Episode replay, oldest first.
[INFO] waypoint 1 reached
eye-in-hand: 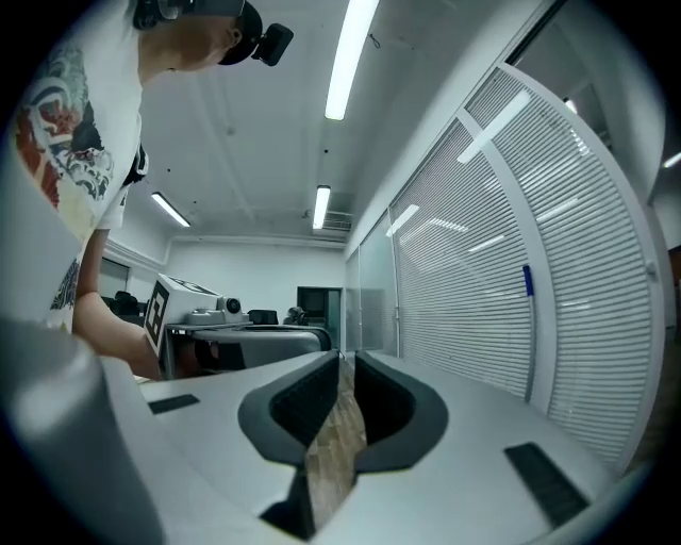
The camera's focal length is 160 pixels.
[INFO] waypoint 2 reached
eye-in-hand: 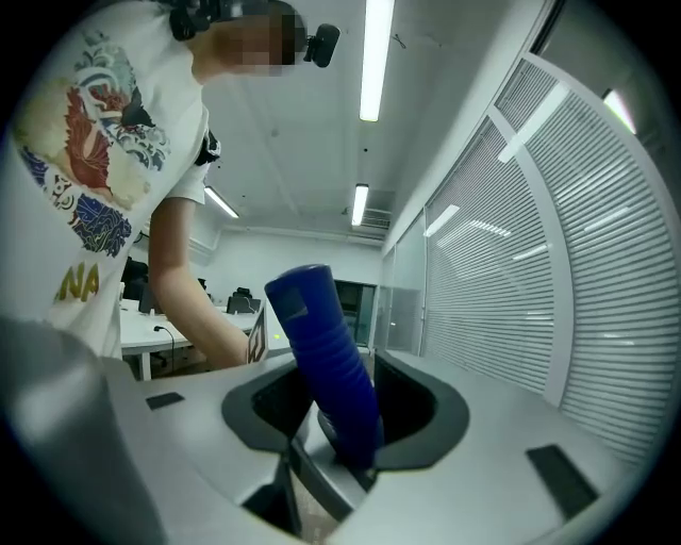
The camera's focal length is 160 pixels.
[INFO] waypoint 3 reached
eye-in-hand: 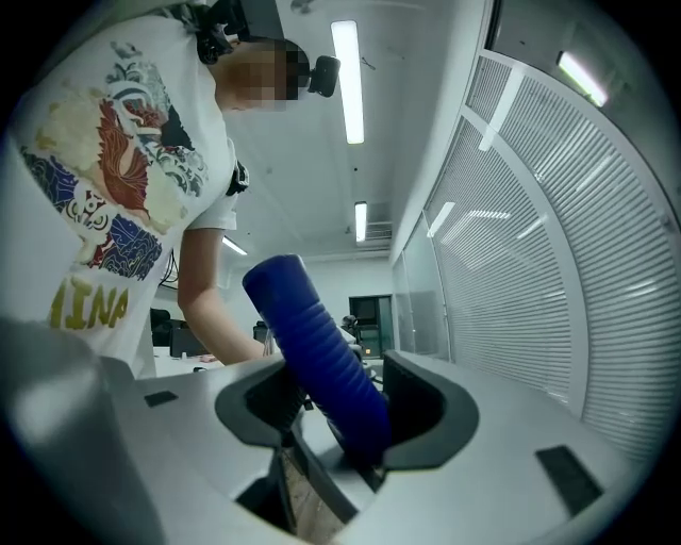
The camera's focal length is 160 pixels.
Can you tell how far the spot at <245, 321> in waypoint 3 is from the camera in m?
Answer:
4.36 meters.
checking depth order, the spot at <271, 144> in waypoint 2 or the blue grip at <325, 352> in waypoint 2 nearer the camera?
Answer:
The blue grip at <325, 352> in waypoint 2.
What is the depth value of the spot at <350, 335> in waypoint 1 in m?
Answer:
3.37 meters.
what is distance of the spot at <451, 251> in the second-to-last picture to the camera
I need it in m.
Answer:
1.30 meters.
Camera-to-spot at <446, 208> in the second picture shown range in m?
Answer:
1.48 meters.
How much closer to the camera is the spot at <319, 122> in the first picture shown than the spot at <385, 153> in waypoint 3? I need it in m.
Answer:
0.48 meters.
